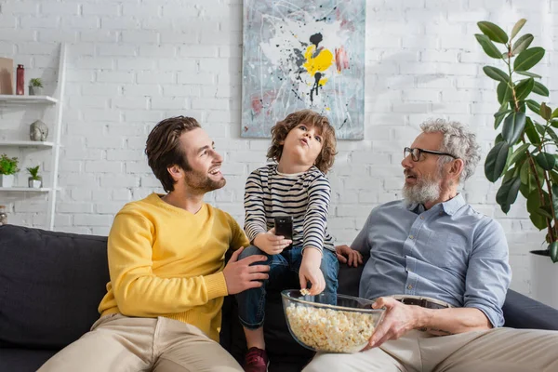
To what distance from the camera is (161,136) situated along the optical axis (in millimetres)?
1879

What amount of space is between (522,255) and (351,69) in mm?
1771

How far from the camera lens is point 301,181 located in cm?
186

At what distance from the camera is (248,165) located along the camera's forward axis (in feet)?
11.9

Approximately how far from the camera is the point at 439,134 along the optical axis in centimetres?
212

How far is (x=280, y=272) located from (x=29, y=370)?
33.3 inches

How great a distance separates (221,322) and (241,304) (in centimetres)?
20

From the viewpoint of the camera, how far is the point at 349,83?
3.61 m

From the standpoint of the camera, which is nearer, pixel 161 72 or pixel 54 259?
pixel 54 259

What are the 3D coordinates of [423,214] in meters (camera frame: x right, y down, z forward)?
(0.55, 0.11, 2.01)

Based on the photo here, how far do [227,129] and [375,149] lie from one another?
1.03 meters

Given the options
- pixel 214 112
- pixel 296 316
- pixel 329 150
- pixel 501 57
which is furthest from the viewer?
pixel 214 112

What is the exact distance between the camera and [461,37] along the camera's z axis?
3648 mm

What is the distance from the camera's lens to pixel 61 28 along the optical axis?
362 centimetres

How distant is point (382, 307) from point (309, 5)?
2.60 meters

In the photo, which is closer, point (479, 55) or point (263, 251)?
point (263, 251)

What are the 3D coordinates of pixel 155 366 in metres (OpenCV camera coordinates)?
(-0.37, 0.55, 1.59)

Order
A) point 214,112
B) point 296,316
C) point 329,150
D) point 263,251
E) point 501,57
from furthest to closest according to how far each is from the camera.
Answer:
point 214,112 → point 501,57 → point 329,150 → point 263,251 → point 296,316

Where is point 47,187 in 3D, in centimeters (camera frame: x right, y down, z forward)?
(-160, 1, 363)

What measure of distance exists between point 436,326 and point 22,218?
305 centimetres

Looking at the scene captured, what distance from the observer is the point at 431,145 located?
211 centimetres

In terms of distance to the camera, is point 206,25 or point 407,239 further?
point 206,25

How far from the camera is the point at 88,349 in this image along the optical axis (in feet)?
4.85
